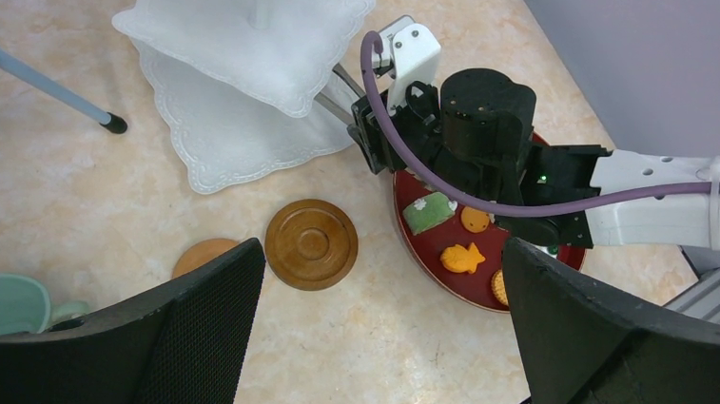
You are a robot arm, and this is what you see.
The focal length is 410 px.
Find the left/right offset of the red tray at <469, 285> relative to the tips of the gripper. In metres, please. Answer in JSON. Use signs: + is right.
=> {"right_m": 0.111}
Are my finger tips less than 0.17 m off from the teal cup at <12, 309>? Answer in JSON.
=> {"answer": false}
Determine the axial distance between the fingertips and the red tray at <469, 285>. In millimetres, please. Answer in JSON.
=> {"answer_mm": 171}
